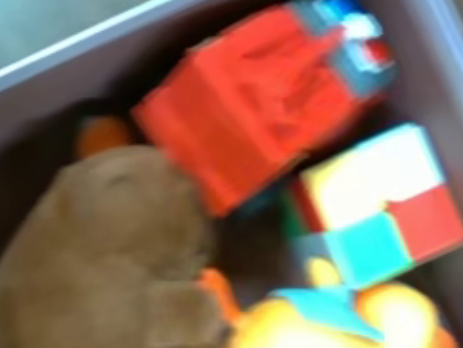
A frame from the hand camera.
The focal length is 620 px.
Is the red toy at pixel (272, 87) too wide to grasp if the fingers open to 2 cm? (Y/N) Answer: Y.
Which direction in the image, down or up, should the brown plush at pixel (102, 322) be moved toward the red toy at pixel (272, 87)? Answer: Up.
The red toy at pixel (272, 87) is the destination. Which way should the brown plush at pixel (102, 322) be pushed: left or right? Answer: Right.
